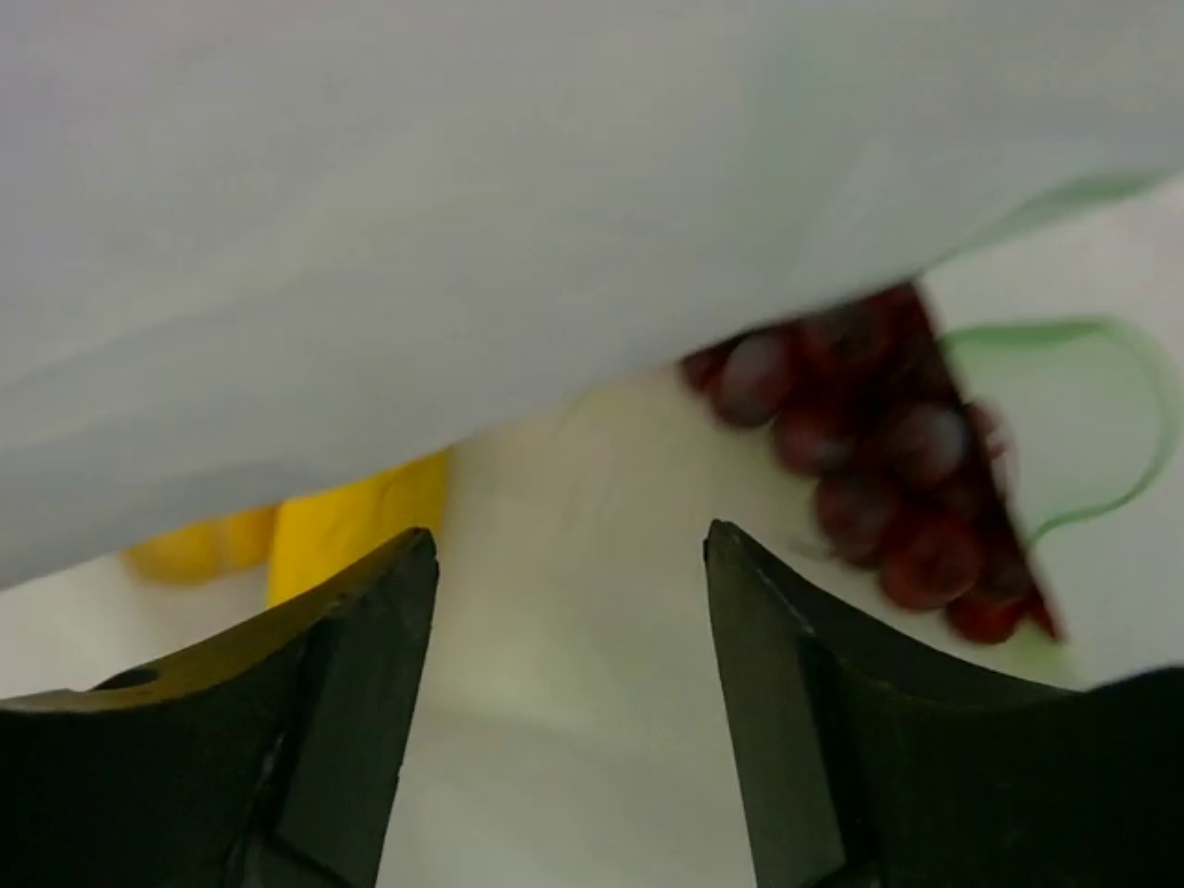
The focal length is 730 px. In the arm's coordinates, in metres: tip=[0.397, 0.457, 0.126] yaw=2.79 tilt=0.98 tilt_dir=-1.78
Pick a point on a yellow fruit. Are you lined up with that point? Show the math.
Yellow fruit: at (330, 528)
Spot straight below the gripper: (637, 533)
Offset right in the picture ≈ -0.083 m
Offset up in the picture ≈ 0.003 m
Picture right, in the arm's axes = (cos(yaw), sin(yaw)) = (cos(2.79), sin(2.79)) = (-0.939, 0.344)
Picture up, in the arm's axes = (-sin(yaw), cos(yaw)) = (-0.344, -0.939)
Move = offset right × picture right + offset up × picture up = -0.083 × (-0.939, 0.344) + 0.003 × (-0.344, -0.939) = (0.077, -0.031) m
New position = tip + move = (0.397, 0.457) + (0.077, -0.031) = (0.474, 0.426) m
Distance to move = √(0.077² + (-0.031)²) = 0.083 m
Lined up (within 0.02 m)? 0.083 ≥ 0.02, so no
